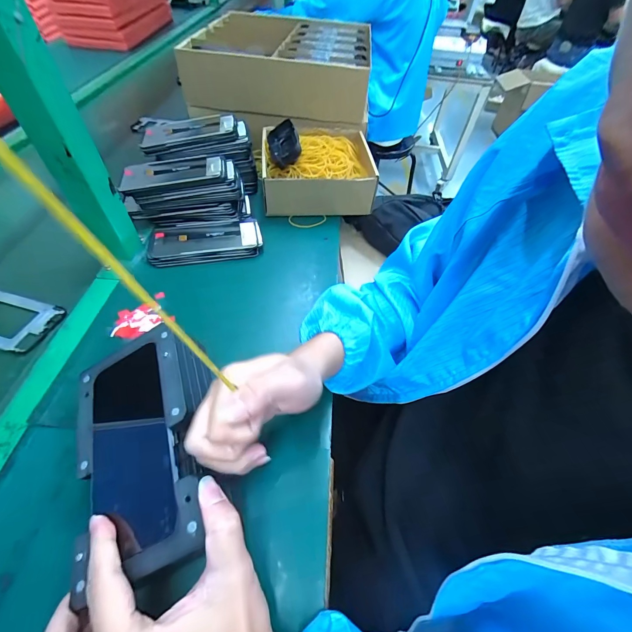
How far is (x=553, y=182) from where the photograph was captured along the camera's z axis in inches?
8.49

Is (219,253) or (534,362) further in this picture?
(219,253)

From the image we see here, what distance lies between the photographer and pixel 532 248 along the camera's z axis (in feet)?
0.762

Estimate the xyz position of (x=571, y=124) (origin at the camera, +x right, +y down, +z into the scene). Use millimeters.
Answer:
(153, -115, 191)

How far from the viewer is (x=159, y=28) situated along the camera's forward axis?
133.8 cm

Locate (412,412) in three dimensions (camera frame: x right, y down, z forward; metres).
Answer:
(0.102, 0.102, 0.328)

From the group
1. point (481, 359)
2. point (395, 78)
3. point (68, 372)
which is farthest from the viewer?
point (395, 78)

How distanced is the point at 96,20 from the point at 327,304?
1427 millimetres

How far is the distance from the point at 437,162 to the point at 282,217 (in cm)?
224.7

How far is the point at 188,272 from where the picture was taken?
1.523 feet

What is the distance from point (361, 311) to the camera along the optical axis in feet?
1.046

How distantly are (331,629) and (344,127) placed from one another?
0.732m

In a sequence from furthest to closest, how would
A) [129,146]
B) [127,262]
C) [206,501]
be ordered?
[129,146] → [127,262] → [206,501]

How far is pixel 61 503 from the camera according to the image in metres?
0.270

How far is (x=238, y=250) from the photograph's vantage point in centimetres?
47.4

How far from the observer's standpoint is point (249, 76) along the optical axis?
2.059 ft

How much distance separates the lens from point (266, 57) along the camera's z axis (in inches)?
21.92

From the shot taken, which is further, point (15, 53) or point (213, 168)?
point (213, 168)

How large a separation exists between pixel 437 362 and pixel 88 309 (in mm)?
436

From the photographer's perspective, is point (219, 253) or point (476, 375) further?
point (219, 253)

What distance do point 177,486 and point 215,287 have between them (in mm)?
297

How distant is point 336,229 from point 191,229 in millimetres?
245

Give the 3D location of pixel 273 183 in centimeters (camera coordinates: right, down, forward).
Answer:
(-6.9, -21.4, 50.1)
